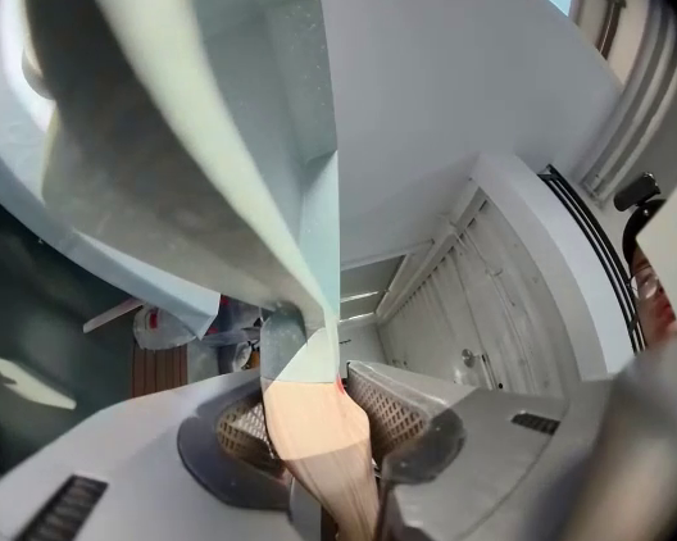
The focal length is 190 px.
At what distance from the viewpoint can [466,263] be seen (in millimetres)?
2054

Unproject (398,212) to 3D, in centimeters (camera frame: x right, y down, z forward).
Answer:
(49.9, -48.4, 155.7)

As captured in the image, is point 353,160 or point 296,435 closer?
point 296,435

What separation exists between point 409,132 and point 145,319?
1651 millimetres

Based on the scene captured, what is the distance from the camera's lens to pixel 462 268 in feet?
6.992

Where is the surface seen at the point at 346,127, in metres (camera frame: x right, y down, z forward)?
(0.054, -0.710, 0.838)

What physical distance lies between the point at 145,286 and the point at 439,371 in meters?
3.744

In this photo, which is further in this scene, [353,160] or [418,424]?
[353,160]

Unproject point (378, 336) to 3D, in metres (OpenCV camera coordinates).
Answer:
(1.100, 1.769, 5.028)

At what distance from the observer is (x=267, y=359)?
3.22 inches

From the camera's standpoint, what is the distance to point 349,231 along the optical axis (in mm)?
1604

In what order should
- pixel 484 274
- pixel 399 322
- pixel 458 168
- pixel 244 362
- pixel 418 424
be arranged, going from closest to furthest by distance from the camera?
pixel 418 424, pixel 458 168, pixel 244 362, pixel 484 274, pixel 399 322

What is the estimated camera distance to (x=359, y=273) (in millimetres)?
2832

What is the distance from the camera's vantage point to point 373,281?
328.9 centimetres

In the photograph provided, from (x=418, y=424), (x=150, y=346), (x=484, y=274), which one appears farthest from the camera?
(x=484, y=274)

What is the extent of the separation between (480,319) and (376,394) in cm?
252.4

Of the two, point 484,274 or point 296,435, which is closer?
point 296,435

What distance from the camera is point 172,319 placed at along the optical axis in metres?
0.636

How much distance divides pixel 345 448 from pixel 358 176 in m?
1.262

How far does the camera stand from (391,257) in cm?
218.8

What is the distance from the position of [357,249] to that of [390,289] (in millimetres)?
2102

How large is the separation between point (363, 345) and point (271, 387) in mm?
5298

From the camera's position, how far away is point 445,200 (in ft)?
5.201
